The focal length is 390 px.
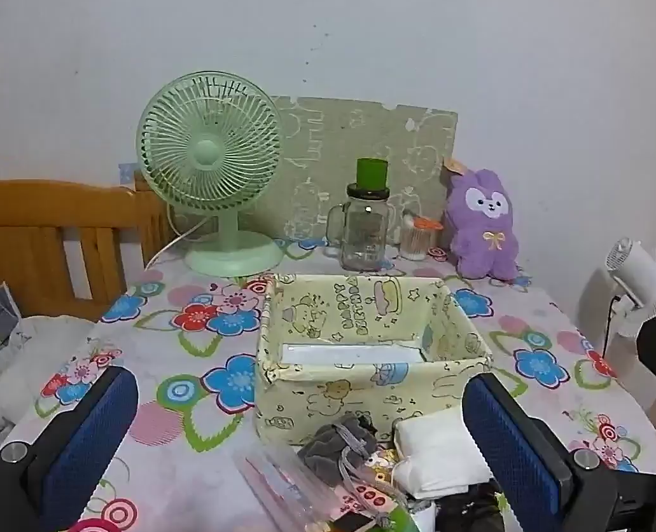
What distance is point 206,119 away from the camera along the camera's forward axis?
18.79 inches

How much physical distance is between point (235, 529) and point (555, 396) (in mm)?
366

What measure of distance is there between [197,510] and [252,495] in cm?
4.6

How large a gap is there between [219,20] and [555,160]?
0.742 m

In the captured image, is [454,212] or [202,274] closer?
[202,274]

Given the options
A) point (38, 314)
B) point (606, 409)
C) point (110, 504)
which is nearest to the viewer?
point (110, 504)

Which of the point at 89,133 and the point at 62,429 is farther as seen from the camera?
the point at 89,133

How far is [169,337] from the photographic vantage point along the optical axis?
17.75 inches

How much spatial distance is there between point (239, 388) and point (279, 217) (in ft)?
1.461

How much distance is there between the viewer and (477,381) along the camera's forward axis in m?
0.103

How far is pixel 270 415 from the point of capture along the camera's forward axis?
0.294 m

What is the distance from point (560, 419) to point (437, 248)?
0.477 metres

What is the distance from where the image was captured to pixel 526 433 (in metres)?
0.077

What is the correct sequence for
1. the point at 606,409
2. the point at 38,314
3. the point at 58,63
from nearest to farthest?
1. the point at 606,409
2. the point at 58,63
3. the point at 38,314

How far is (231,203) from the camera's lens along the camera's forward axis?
55.2 cm

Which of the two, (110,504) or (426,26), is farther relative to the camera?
(426,26)

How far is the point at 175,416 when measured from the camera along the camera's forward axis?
0.337 meters

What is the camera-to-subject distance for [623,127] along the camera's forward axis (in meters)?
0.691

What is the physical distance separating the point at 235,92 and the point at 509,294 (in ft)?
1.750

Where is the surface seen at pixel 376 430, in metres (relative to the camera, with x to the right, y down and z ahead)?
(0.044, 0.142, 0.316)

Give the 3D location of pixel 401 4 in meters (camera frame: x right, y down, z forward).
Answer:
(0.145, -0.483, 0.601)

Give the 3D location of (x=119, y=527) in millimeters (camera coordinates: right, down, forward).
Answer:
(-153, 201, 216)

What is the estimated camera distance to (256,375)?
286 mm
